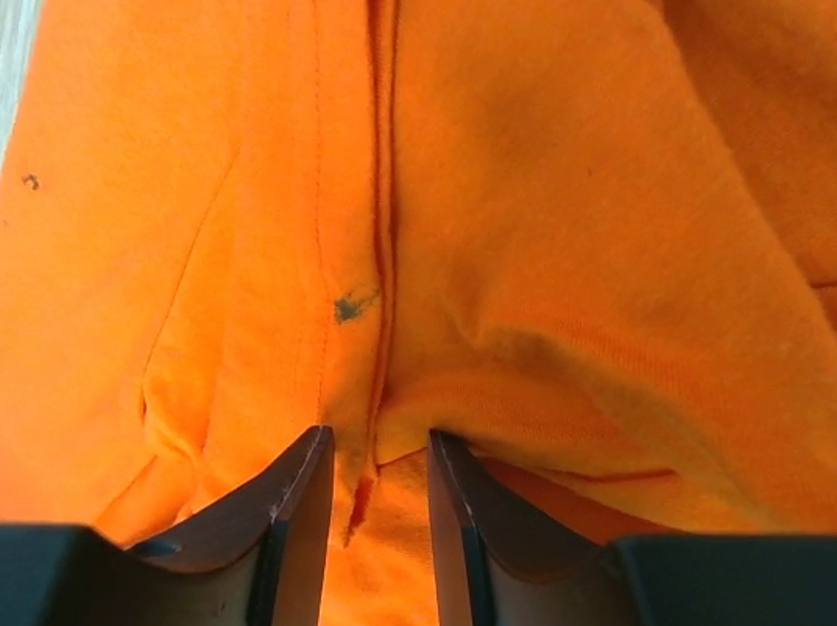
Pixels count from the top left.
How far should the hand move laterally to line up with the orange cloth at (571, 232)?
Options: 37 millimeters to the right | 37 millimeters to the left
37 millimeters to the right
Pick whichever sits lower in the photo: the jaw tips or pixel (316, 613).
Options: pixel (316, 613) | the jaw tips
pixel (316, 613)
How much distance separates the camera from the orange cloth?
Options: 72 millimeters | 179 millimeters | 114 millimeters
114 millimeters
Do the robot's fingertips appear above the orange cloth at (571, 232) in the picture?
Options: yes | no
no
